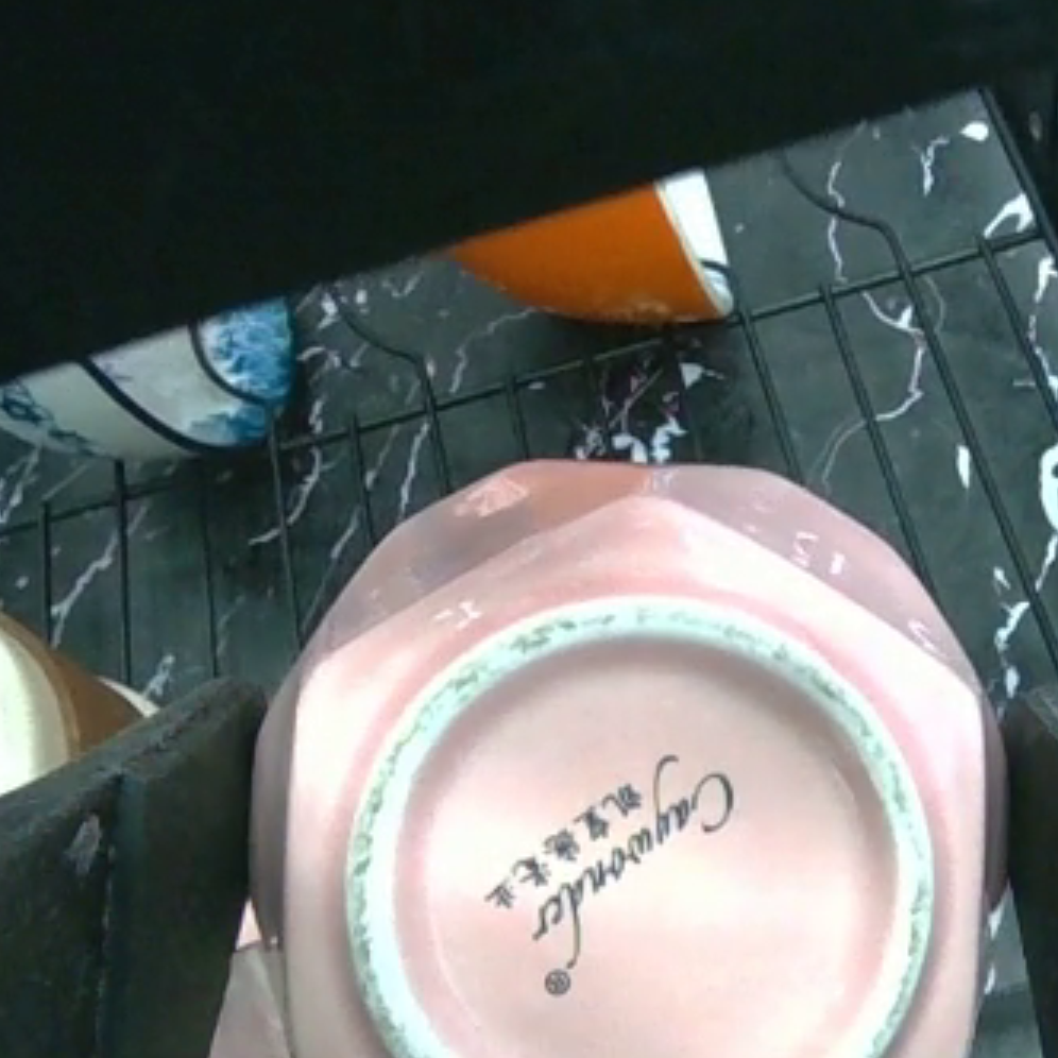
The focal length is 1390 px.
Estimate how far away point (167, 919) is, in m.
0.118
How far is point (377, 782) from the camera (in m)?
0.107
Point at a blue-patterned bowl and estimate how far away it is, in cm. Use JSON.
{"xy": [173, 396], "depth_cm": 27.8}
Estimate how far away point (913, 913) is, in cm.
11.1
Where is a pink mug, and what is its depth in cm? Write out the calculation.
Position in the image: (632, 772)
Opposite edges: (257, 799), (985, 908)
Size in pixels = √((985 − 257)² + (908 − 799)²) = 736 px
Physical size ≈ 6.2 cm
Distance from the camera = focal length × physical size ÷ size in pixels = 1390 × 6.2 ÷ 736 = 11.7 cm
